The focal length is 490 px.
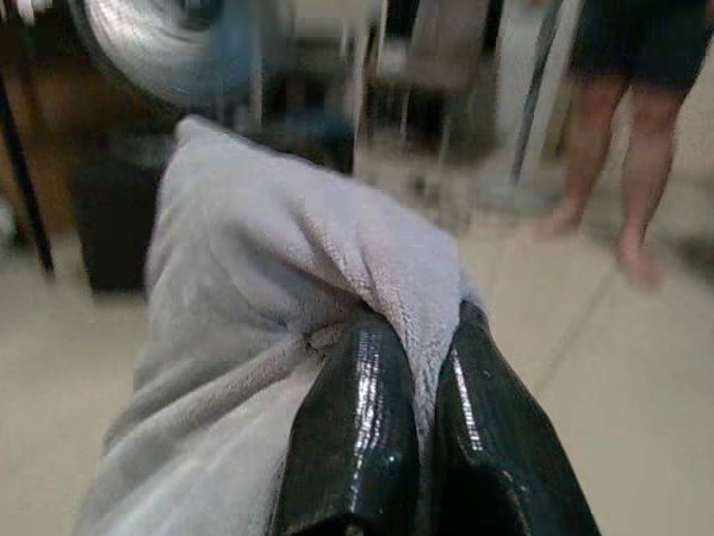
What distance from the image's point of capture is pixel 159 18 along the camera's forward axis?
0.878 metres

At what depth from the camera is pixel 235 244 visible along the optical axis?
0.383ft

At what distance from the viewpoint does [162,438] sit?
9.9cm

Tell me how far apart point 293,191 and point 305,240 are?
0.060ft

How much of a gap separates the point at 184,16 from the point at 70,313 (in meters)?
0.597

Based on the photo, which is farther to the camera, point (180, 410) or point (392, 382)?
point (180, 410)

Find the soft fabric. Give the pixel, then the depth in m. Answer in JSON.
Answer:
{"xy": [280, 267], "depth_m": 0.111}

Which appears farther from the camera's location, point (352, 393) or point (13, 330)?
point (13, 330)

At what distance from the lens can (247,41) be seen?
0.960m

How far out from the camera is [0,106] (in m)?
0.898

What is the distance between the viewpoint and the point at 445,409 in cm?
6.5

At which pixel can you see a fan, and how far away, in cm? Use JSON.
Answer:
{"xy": [160, 29], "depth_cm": 88.1}

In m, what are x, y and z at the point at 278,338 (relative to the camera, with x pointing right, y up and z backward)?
(-0.018, -0.016, -0.111)

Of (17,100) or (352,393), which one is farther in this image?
(17,100)

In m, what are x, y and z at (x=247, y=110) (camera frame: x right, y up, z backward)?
(-0.246, 0.355, -1.095)

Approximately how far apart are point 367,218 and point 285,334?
33mm

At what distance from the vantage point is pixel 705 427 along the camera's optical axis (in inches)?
32.71

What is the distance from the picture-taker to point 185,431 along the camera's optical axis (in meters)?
0.098
